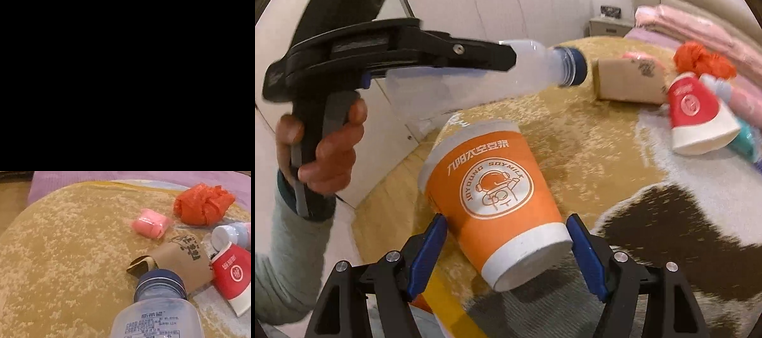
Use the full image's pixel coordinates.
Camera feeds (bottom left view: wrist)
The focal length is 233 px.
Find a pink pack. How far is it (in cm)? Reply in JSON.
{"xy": [151, 224], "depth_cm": 29.6}
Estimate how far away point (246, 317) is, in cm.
27.2
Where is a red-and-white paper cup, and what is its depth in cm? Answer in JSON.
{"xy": [238, 273], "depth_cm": 26.9}
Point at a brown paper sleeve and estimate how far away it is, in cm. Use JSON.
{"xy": [181, 261], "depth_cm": 24.0}
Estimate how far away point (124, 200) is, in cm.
35.3
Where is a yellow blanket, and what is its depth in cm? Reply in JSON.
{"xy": [45, 273], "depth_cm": 21.9}
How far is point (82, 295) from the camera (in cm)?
21.9
